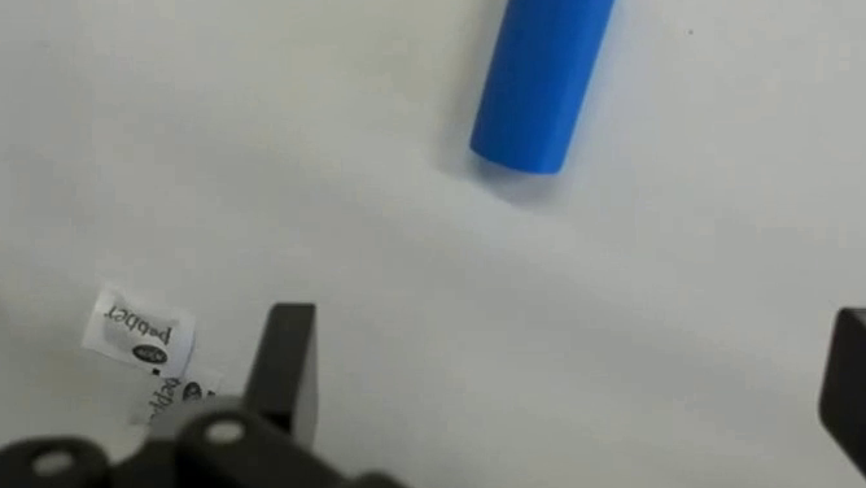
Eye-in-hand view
Depth reading at the pepper packet?
Approx. 346 millimetres
Before I go further, how long is the pepper packet?
Approx. 38 millimetres
